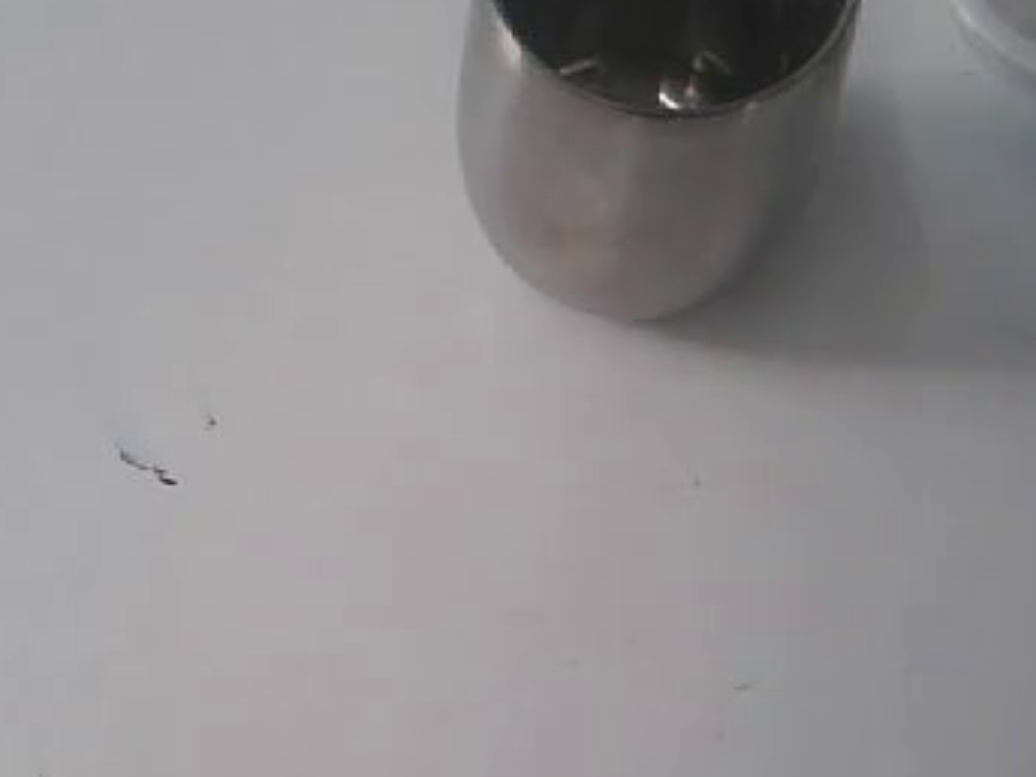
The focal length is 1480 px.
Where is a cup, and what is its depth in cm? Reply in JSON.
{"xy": [652, 79], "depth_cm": 31.8}
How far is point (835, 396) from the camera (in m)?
0.315
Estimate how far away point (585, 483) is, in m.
0.306
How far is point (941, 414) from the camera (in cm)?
31.4
